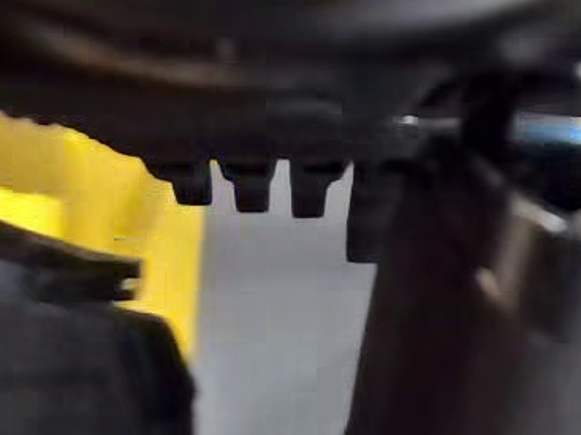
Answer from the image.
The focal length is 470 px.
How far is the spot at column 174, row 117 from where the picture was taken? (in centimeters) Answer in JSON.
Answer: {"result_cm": 6.2}
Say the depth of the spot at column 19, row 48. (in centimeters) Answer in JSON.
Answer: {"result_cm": 5.2}
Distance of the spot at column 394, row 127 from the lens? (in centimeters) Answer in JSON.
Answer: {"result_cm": 6.2}
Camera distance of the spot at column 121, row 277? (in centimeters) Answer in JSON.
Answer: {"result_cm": 18.4}
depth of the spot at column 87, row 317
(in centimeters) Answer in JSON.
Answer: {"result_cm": 16.5}
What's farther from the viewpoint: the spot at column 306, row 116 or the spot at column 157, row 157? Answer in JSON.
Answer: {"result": "spot at column 157, row 157"}
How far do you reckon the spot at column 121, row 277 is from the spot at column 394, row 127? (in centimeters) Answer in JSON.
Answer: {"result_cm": 15.0}
